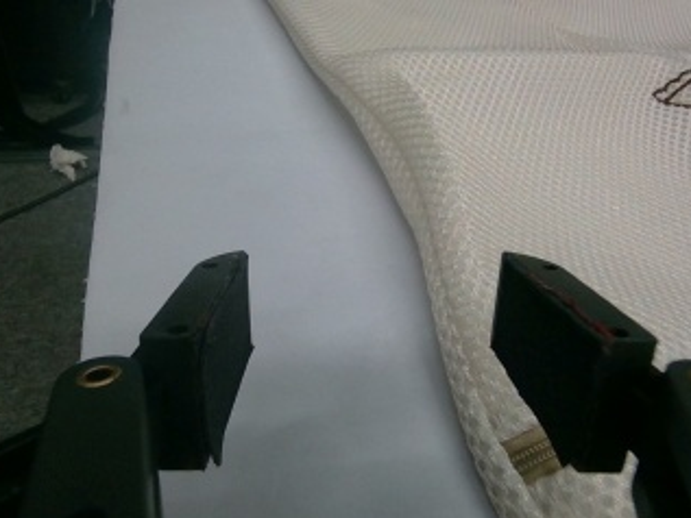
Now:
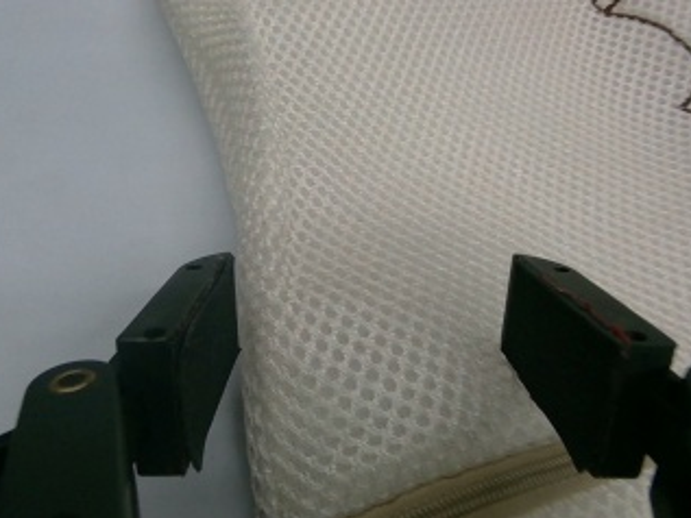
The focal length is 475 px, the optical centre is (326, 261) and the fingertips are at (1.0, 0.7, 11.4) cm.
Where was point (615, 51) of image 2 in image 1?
[677, 129]
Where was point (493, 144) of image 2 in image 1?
[594, 188]
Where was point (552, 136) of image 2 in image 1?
[637, 185]
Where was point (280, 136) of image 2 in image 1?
[443, 166]
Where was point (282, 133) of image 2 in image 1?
[444, 165]
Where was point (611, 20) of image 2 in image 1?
[670, 108]
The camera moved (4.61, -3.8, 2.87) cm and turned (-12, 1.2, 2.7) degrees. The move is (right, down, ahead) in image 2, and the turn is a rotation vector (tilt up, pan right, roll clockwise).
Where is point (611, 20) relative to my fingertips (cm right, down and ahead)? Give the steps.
In image 1: (670, 108)
Lens distortion: small
With the camera's turn undone = (670, 108) rotated by (12, -1.2, -2.7) degrees = (678, -26)
Shift in x = 678 − 611 = 67 px
Pixels from centre = 678 − 326 = 352 px
Depth = (focal length × move right − pixels from centre × move ahead) / shift = (475 × 4.61 − 352 × 2.87) / 67 = (2189.75 − 1010.24) / 67 = 1179.51 / 67 = 17.6 cm
Right of the camera ≈ 10.7 cm
Down from the camera ≈ -9.0 cm
From the fingertips = (right, down, depth) − fingertips = (10.7, -9.0, 17.6) − (1.0, 0.7, 11.4) = (9.7, -9.7, 6.2) cm
If I closed now, would that point be between the fingertips? no
